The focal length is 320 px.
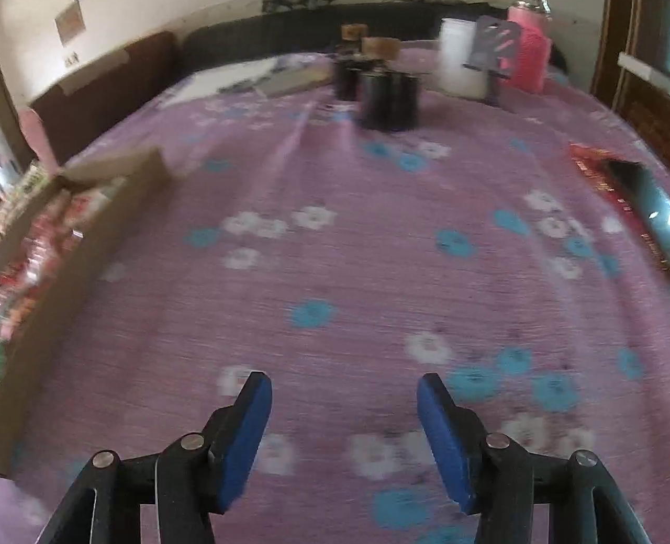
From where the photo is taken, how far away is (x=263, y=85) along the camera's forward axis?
432mm

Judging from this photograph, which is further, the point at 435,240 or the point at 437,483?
the point at 435,240

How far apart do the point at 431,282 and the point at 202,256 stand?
141 mm

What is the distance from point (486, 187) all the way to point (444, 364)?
0.147 metres

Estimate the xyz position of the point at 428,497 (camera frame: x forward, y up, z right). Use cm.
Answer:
(9.9, -8.7, 3.6)

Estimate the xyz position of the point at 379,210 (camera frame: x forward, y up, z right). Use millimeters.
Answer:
(208, 41, 29)

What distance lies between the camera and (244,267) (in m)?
0.187

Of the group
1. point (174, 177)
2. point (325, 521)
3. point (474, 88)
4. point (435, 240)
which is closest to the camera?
point (325, 521)

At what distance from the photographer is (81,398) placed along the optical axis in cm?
13.3

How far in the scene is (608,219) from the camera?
0.605 feet

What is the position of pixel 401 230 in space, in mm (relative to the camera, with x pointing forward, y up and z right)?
(195, 25, 41)

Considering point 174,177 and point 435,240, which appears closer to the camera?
point 435,240

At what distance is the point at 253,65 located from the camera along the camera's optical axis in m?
0.538

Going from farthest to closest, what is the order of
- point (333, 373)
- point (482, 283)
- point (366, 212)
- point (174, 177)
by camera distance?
point (174, 177) → point (366, 212) → point (482, 283) → point (333, 373)

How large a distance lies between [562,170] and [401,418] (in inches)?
10.05

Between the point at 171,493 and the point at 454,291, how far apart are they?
153 mm

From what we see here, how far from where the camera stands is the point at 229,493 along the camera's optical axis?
6.1cm

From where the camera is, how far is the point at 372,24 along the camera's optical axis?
3.588 ft

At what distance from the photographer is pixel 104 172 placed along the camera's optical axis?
27.5 centimetres

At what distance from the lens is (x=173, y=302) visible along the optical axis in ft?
0.572

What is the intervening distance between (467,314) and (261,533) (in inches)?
5.45

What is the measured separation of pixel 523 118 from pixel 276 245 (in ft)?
1.002

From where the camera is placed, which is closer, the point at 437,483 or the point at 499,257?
the point at 437,483
